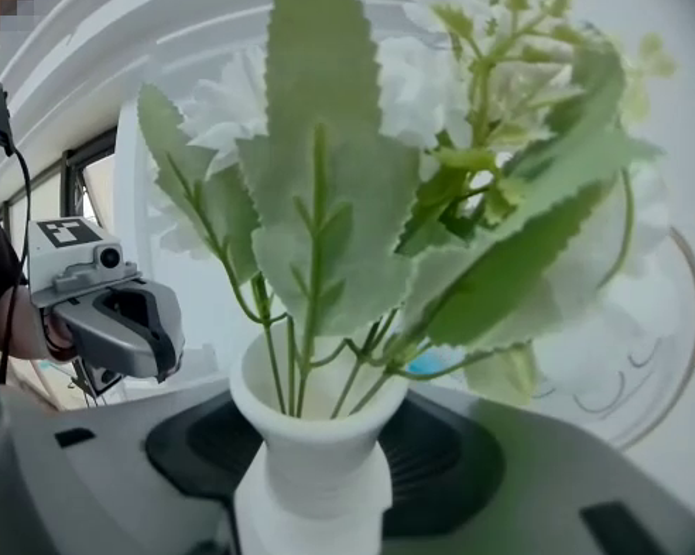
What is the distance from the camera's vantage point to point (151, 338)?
8.3 cm

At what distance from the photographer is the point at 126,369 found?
6.9 cm

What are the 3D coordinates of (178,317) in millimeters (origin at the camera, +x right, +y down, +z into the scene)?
(-114, 27, 117)

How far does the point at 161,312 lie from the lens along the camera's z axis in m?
0.106

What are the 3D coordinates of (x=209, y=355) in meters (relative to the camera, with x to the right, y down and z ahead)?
(-0.378, 0.220, 0.499)

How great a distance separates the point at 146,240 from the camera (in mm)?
487

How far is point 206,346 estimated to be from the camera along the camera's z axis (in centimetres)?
49.1

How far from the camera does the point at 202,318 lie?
564 mm

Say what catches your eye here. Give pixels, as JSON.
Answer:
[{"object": "small white vase", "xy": [311, 465]}]

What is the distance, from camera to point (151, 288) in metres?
0.128

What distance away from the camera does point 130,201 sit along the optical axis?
1.401 feet
